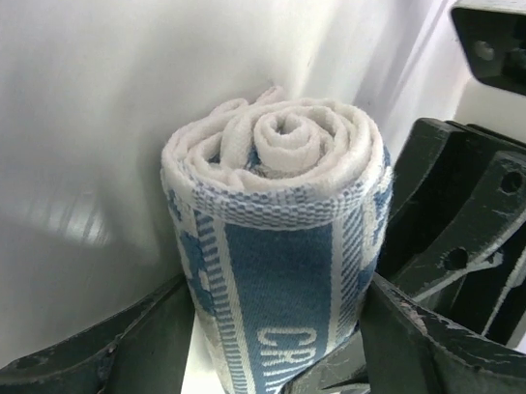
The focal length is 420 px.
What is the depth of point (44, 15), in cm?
8.1
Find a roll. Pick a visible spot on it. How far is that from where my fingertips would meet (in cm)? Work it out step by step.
Where the fingertips would meet: pixel (273, 280), depth: about 14.9 cm
Roll: pixel (278, 208), depth: about 9.4 cm
Ahead = object depth - fingertip depth = 9.4 - 14.9 = -5.5 cm
Right of the fingertips: about 0.2 cm
Down from the fingertips: about -2.3 cm
Distance = sqrt(ahead^2 + right^2 + down^2) = sqrt((-5.5)^2 + 0.2^2 + (-2.3)^2) = 6.0 cm
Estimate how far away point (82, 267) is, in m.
0.11
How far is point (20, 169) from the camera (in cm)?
8.9
